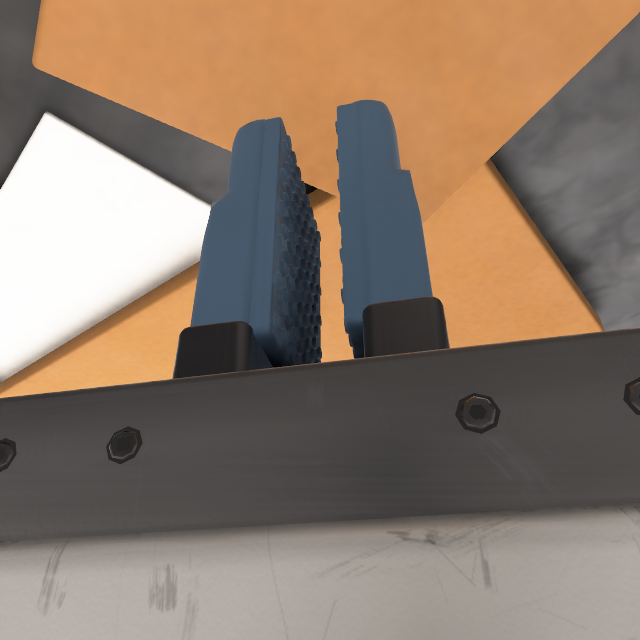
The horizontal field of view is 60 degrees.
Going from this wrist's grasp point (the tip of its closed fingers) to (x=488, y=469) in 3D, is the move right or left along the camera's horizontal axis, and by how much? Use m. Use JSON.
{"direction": "right", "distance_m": 0.016}

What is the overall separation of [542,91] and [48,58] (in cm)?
14.4

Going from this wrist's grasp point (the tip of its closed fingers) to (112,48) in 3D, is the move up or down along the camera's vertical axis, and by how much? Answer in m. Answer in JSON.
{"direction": "up", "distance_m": 0.044}

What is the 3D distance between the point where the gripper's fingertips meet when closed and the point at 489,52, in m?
0.07

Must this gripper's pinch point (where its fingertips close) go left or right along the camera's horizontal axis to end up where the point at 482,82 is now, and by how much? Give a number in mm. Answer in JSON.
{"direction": "right", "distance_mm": 47}

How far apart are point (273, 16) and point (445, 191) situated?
85 millimetres

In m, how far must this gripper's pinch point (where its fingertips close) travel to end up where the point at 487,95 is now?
0.07

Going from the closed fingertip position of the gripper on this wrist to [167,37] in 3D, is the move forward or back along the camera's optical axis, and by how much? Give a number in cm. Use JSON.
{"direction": "forward", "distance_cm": 2.6}

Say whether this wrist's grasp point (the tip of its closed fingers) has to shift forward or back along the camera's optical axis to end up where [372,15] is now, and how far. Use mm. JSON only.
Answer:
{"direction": "forward", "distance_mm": 21}

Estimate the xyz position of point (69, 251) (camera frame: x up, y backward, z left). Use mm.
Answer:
(40, -329, 148)

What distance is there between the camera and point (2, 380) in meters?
0.46

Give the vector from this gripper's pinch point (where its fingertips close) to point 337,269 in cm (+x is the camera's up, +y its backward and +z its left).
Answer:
(-0.3, -19.5, -0.9)

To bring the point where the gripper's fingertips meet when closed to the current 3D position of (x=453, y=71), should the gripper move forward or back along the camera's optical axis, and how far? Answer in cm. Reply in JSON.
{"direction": "forward", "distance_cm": 3.5}

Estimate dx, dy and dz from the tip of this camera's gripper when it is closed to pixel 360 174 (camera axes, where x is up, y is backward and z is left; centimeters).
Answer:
(-0.7, 3.0, -0.5)

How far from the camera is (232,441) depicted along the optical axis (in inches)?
2.64

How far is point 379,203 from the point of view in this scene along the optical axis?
0.303 feet

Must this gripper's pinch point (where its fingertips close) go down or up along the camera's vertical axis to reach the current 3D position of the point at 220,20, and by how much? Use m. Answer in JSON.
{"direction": "up", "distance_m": 0.048}

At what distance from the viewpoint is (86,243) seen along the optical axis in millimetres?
323

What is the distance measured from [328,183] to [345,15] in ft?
0.19

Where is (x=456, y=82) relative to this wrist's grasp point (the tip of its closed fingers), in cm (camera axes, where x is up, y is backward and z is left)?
(3.8, -3.8, -3.9)
